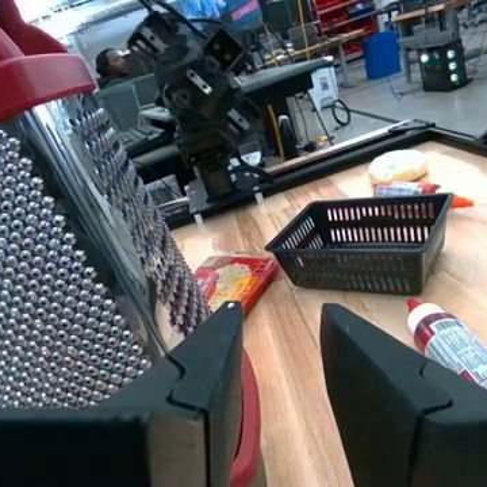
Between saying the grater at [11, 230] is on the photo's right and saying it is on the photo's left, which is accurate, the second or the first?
The second.

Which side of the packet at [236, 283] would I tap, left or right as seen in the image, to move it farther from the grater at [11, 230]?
Left.

